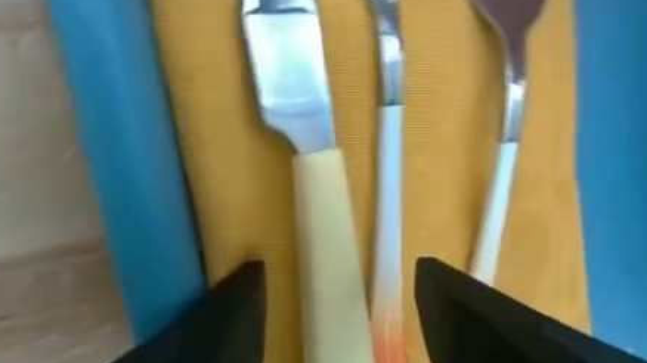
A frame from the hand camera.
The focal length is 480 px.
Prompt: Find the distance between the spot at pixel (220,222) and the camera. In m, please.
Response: About 0.092 metres.

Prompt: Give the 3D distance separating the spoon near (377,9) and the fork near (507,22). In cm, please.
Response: It's about 4.1 centimetres.

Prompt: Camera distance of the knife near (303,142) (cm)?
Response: I'd say 9.4 centimetres.

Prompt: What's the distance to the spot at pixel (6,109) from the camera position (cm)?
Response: It's about 8.7 centimetres away.

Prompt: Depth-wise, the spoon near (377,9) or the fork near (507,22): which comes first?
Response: The nearer one is the spoon.

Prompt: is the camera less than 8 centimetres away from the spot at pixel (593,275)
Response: Nope.

